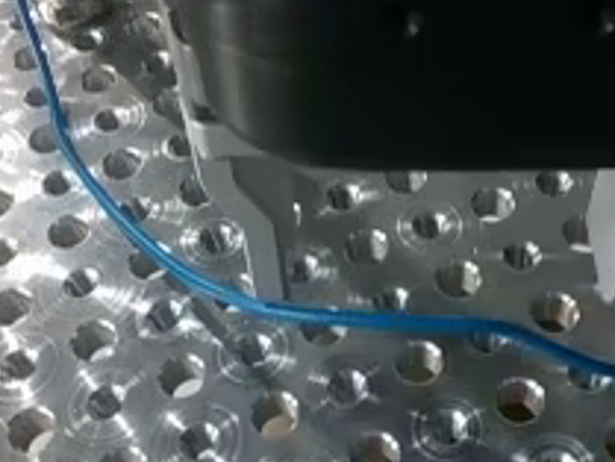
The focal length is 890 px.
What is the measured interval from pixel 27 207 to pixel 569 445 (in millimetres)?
125

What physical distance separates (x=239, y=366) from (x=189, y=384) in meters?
0.010

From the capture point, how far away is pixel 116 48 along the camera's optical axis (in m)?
0.228

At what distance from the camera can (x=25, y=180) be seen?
207 millimetres

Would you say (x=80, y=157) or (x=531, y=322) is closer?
(x=531, y=322)

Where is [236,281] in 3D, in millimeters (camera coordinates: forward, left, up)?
(184, 14, -10)

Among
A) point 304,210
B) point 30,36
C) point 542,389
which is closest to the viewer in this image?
point 542,389

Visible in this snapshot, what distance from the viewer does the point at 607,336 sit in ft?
0.540

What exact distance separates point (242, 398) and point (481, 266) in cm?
5.3

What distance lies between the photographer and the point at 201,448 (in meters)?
0.167

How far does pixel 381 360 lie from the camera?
0.169 m

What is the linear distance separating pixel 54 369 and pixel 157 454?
1.14 inches

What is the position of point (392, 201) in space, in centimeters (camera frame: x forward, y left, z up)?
(18.9, -1.8, 0.6)

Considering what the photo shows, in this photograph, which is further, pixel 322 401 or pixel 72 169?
pixel 72 169

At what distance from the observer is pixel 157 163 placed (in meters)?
0.205

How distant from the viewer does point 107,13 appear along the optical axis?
0.772ft

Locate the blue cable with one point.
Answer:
[407, 322]

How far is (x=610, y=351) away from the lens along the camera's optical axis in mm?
163
